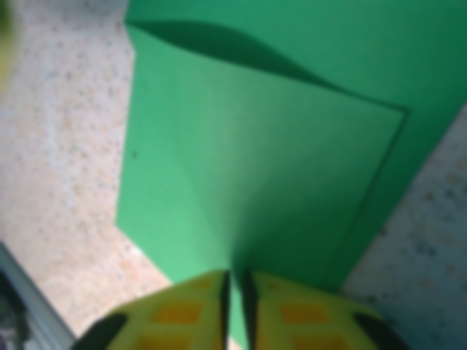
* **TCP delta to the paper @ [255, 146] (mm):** right by 4, then up by 45, then forward by 7
